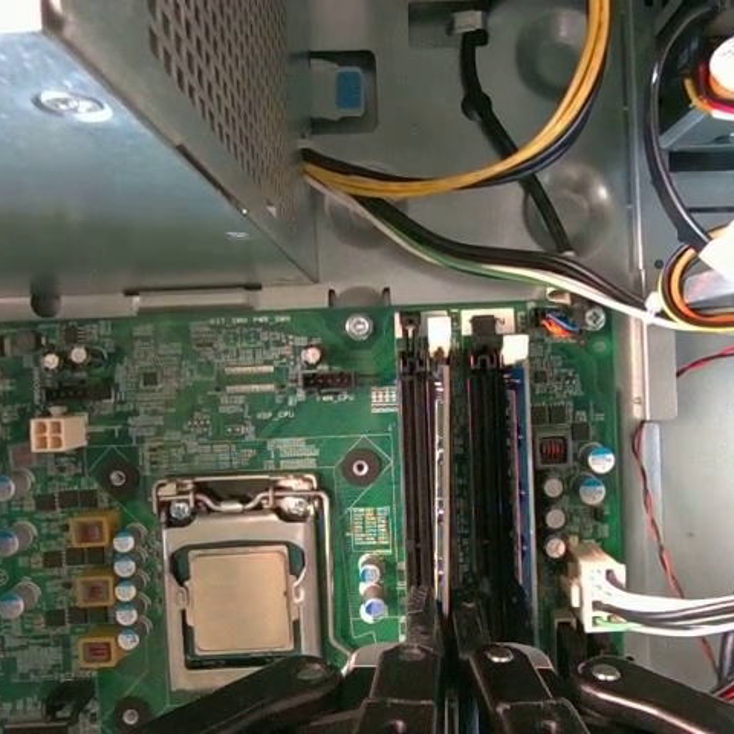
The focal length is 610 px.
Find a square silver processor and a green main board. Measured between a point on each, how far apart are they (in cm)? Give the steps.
Square silver processor: pixel (240, 603), depth ≈ 18.3 cm
Green main board: pixel (182, 413), depth ≈ 18.8 cm
Difference in the image plane ≈ 6.0 cm
Depth difference = 18.8 - 18.3 = 0.5 cm
Total distance = sqrt(difference in the image plane^2 + depth difference^2) = sqrt(6.0^2 + 0.5^2) = 6.0 cm
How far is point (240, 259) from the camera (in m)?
0.146
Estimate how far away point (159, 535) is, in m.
0.185
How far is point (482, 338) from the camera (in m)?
0.172
